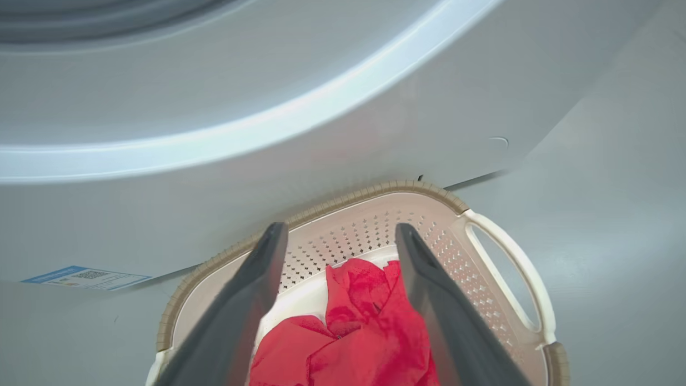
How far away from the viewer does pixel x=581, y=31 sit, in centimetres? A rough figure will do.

15 cm.

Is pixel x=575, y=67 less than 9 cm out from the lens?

No.

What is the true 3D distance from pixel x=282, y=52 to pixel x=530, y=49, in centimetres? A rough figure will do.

14 cm.

